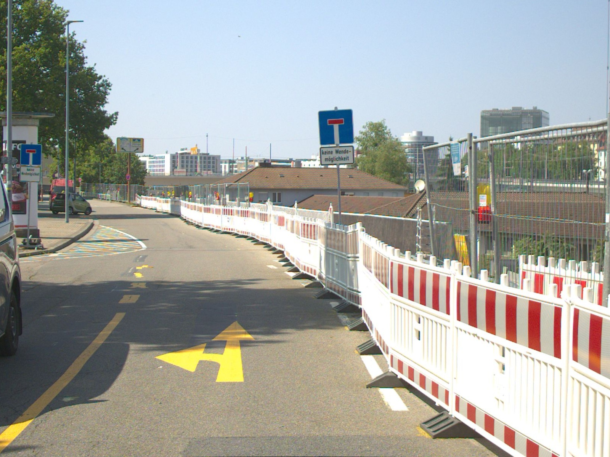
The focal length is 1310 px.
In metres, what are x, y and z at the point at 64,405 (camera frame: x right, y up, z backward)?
(-1.85, -1.35, -10.00)

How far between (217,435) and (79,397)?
204 cm

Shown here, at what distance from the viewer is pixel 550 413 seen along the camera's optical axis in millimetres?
6666

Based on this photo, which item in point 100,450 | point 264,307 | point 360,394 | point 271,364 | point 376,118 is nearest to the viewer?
point 100,450

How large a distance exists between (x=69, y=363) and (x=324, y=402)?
344 cm

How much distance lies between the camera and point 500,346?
7.47 m

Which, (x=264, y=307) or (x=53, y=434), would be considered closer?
(x=53, y=434)

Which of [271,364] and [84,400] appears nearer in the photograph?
[84,400]

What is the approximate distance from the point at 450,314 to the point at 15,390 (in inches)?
153

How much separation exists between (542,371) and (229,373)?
5064 mm

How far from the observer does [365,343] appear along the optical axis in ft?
44.8

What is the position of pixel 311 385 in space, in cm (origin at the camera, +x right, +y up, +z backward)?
(6, -130, -1094)

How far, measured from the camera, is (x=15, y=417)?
9.39 metres

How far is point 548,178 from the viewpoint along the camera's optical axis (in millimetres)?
8914

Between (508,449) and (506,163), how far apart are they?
3220 mm

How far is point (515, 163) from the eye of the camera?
394 inches

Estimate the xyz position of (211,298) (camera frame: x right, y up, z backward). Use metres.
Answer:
(-1.37, -1.02, -19.25)

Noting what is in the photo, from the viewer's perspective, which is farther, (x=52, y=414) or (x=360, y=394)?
(x=360, y=394)

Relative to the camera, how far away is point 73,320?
16.6m

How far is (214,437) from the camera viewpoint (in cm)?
850

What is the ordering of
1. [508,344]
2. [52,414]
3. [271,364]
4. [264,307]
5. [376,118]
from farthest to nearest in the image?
[376,118]
[264,307]
[271,364]
[52,414]
[508,344]

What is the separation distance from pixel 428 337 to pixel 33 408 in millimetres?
3016

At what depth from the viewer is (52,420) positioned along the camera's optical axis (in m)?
9.22
